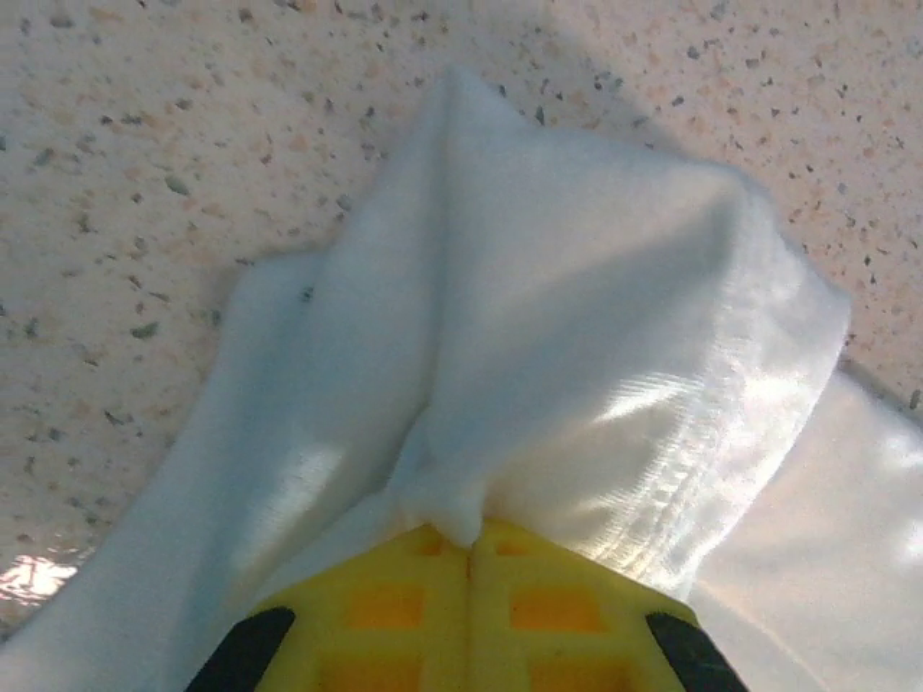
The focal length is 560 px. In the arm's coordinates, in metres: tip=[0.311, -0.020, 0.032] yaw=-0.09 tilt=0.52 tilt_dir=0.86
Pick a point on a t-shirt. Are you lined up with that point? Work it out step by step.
T-shirt: pixel (577, 317)
Spot straight below the gripper: (436, 509)
Gap right in the image: about 0.019 m
Gap up in the image: about 0.039 m
Image right, in the arm's axes = (cos(yaw), sin(yaw)) = (cos(-0.09), sin(-0.09)) = (0.996, -0.090)
Image up, in the arm's axes = (-sin(yaw), cos(yaw)) = (0.090, 0.996)
Move = gap right * image right + gap up * image up = 0.019 * (0.996, -0.090) + 0.039 * (0.090, 0.996) = (0.022, 0.037) m
Goal = tip + move = (0.311, -0.020) + (0.022, 0.037) = (0.333, 0.017) m
Length of the move = sqrt(0.022^2 + 0.037^2) = 0.043 m
Lined up (within 0.02 m)? 0.043 >= 0.02, so no
